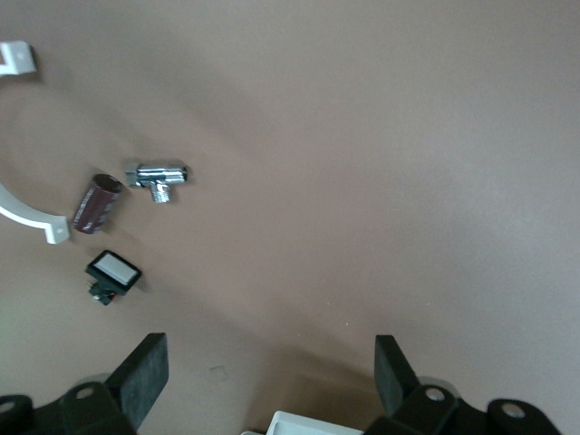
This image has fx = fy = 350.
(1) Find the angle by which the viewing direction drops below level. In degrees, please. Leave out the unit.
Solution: 68
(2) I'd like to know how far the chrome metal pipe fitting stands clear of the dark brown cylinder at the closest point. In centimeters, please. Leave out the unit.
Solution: 1.7
